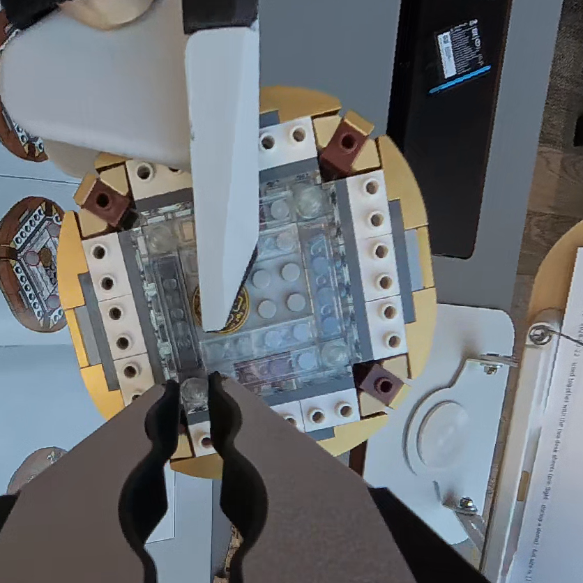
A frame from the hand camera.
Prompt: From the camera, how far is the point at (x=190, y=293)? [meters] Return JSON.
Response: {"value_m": 0.15}

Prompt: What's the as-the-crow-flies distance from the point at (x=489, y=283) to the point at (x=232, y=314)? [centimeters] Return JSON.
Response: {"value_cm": 44}

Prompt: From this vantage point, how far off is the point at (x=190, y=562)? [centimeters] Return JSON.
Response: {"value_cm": 37}

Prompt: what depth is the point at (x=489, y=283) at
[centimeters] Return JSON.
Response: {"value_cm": 55}

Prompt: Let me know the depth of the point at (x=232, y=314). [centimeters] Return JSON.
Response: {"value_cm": 15}

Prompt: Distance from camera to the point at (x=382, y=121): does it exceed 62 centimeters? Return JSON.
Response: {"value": false}

